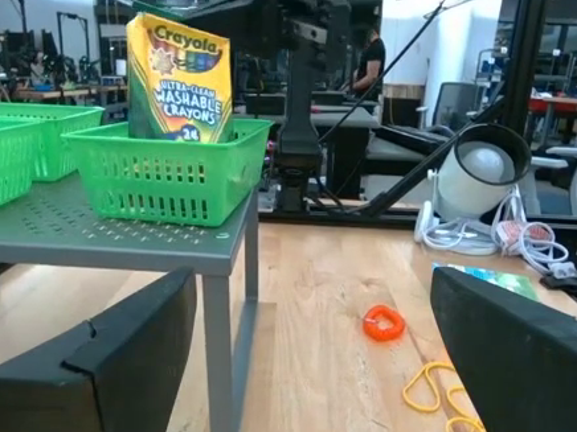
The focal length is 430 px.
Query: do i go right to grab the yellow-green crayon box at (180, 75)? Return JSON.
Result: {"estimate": false}
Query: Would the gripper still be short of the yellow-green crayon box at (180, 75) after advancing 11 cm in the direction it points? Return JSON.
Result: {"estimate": true}
